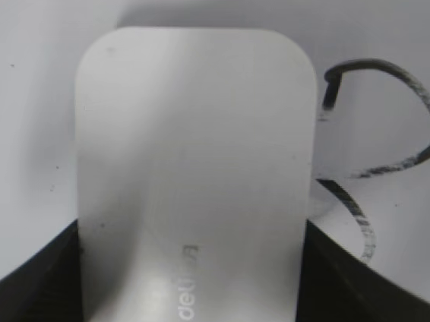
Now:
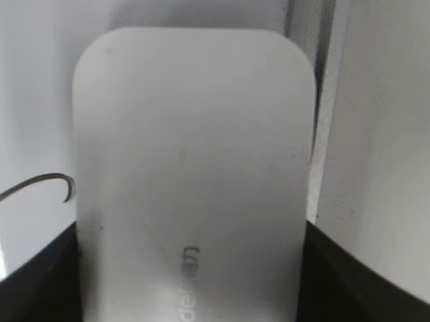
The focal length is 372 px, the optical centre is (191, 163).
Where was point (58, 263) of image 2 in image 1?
on the gripper
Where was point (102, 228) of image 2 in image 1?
moved
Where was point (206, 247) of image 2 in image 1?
moved
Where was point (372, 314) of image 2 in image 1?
on the gripper
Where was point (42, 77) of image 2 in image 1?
out of view
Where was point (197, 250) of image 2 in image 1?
moved
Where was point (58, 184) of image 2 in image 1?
out of view
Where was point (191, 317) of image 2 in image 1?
moved
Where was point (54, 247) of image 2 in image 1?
on the gripper
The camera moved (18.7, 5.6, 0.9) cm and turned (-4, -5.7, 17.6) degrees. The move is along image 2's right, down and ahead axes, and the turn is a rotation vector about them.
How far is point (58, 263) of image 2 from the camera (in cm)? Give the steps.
Match in image 1: it moves with the camera, so can't triangulate
Depth by eye ~ 9.0 cm
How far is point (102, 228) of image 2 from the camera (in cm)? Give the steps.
Match in image 1: it moved, so can't triangulate
Depth by eye ~ 9.9 cm
